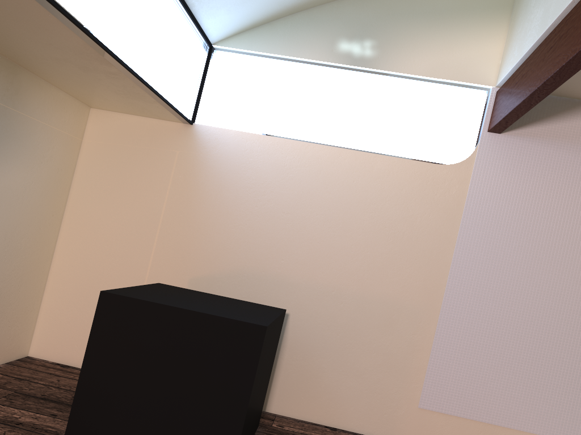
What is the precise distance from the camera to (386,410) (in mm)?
3475

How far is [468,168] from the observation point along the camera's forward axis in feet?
11.4

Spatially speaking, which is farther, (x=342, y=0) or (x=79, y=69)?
(x=342, y=0)

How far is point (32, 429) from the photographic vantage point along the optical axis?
2.60 meters

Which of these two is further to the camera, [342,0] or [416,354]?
[342,0]

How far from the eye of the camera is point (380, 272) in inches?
137

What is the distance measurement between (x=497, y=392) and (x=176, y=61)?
3074 mm

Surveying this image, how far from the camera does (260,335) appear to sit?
2444 millimetres

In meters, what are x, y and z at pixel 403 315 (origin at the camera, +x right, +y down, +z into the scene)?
(0.78, 0.54, 3.46)

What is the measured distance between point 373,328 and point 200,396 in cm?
144

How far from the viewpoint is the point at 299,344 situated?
3.54m

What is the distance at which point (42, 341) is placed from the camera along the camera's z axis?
3740 millimetres

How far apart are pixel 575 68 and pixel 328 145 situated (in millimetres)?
1668

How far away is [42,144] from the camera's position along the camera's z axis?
3327mm

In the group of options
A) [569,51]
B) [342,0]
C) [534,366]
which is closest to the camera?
[569,51]

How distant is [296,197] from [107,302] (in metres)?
1.55

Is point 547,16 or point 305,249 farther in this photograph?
point 305,249

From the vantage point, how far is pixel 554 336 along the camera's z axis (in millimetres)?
3348

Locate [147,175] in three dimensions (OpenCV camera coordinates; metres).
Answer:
(-1.06, -0.46, 3.71)

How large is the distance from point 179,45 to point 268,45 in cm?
71

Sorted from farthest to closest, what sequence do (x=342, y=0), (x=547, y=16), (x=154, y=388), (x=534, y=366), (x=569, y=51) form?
1. (x=342, y=0)
2. (x=534, y=366)
3. (x=547, y=16)
4. (x=154, y=388)
5. (x=569, y=51)

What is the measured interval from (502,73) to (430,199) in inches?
37.8

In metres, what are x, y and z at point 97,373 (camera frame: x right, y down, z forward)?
(-0.97, 0.69, 2.53)
